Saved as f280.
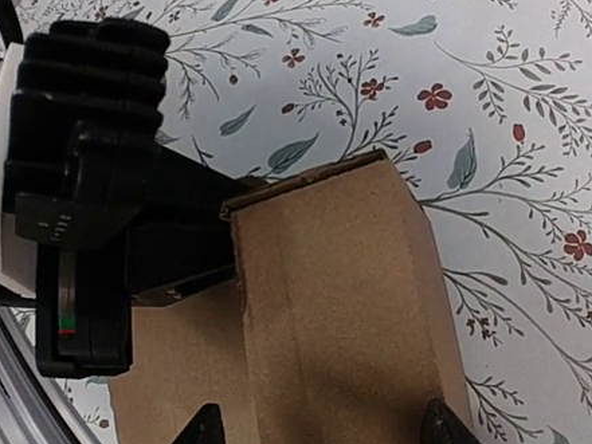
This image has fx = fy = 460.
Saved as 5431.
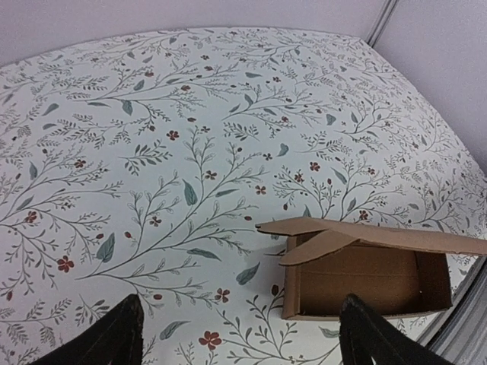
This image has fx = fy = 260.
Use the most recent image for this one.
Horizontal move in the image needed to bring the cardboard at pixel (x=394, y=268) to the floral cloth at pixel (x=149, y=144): left.
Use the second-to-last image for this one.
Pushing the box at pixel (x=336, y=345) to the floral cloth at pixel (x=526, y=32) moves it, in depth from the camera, farther
